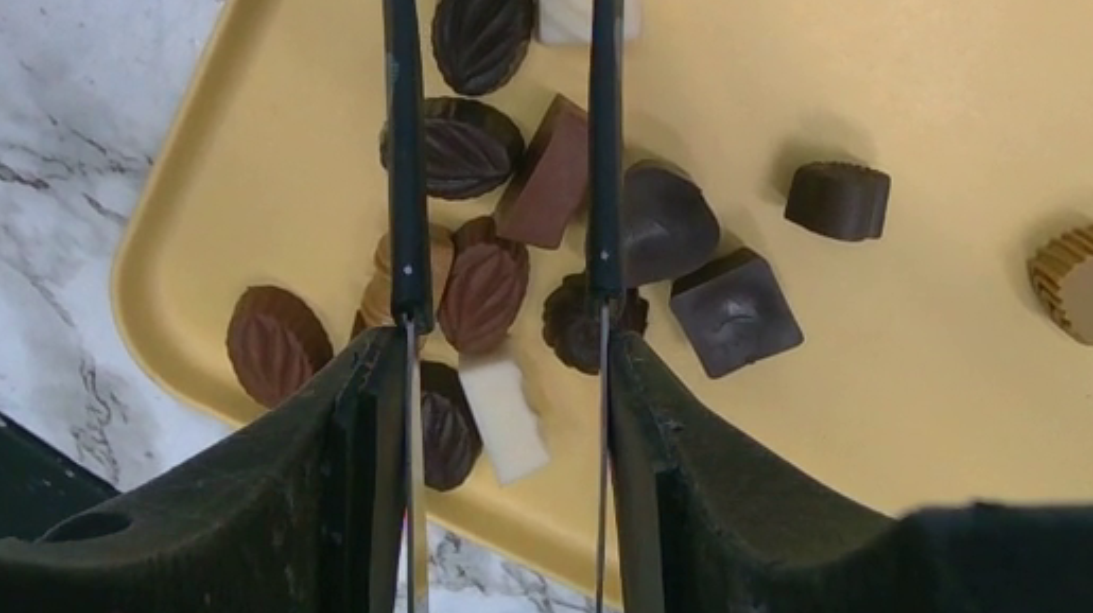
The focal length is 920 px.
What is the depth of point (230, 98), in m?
0.236
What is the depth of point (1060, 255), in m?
0.237
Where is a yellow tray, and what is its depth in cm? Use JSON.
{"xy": [907, 24], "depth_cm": 22.7}
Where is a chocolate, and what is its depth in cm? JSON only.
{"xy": [480, 32], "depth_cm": 21.6}
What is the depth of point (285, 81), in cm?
23.5
